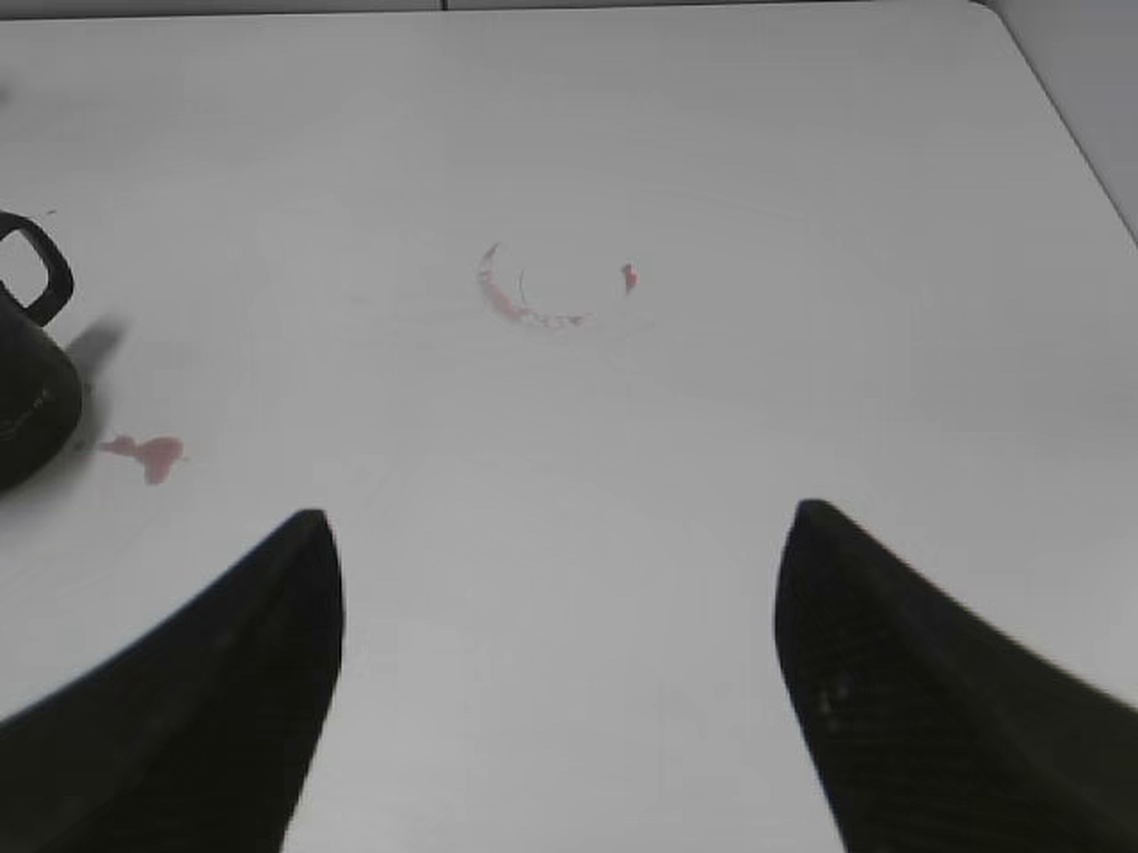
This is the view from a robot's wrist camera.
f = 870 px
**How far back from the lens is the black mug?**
It's 37.3 centimetres away.

